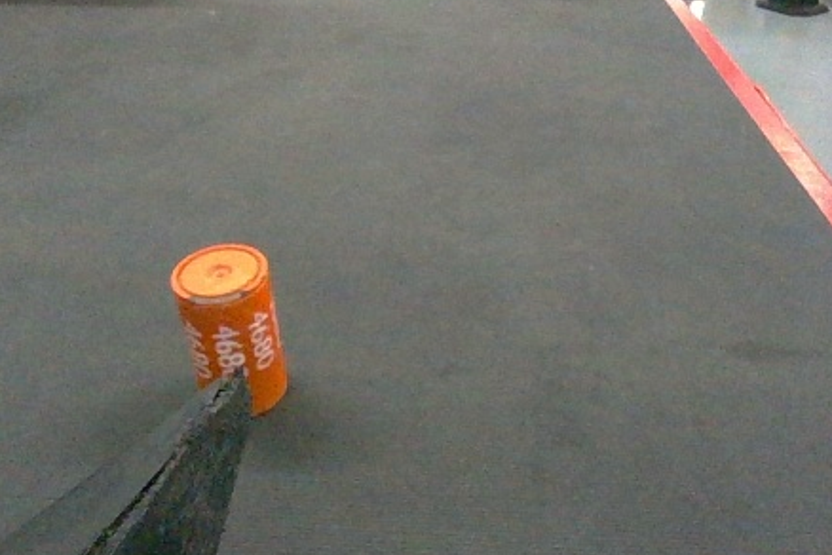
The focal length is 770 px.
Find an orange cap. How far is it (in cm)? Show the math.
Pixel: (228, 329)
Opposite edges: (188, 339), (278, 321)
Apparent size = √((278 − 188)² + (339 − 321)²) = 92 px
Physical size ≈ 4.2 cm
Distance = focal length × physical size ÷ apparent size = 770 × 4.2 ÷ 92 = 35.2 cm
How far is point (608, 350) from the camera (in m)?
0.45
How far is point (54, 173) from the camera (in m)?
0.62
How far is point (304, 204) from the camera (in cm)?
59.0
